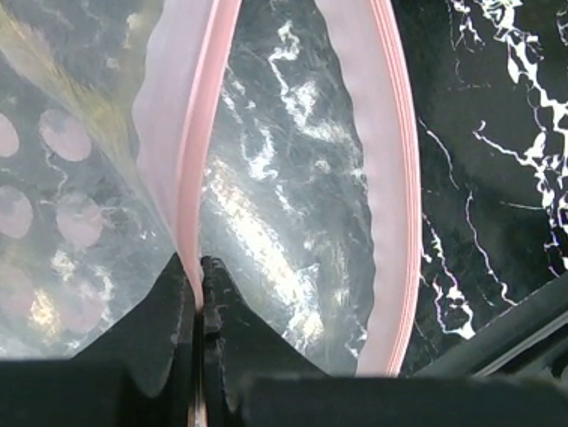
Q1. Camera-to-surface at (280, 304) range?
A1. The depth is 38.1 cm.

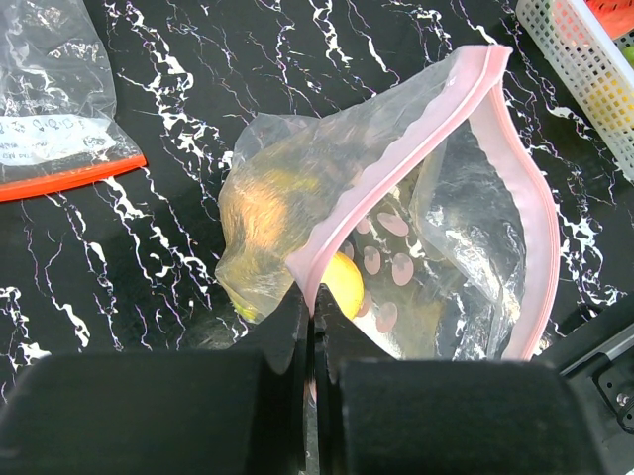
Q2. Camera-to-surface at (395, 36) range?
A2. The depth is 48.9 cm.

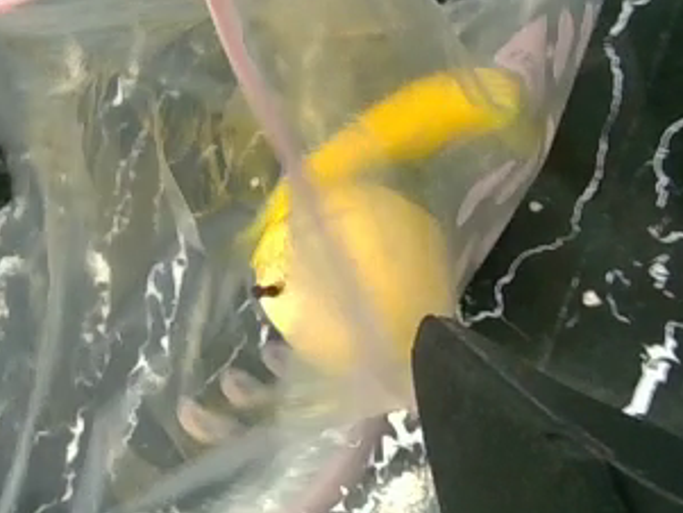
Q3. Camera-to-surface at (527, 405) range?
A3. The depth is 10.7 cm.

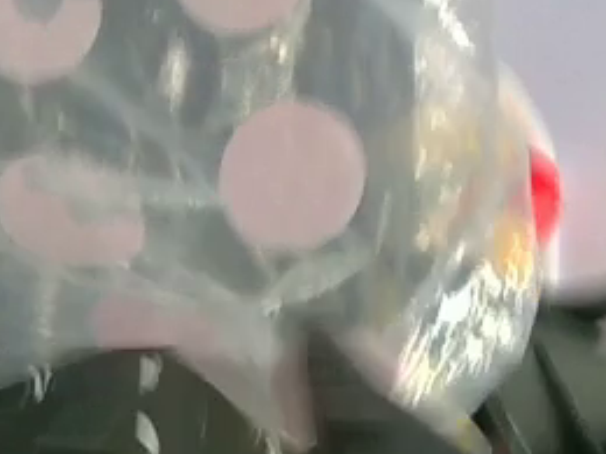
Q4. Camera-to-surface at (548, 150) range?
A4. The depth is 81.2 cm.

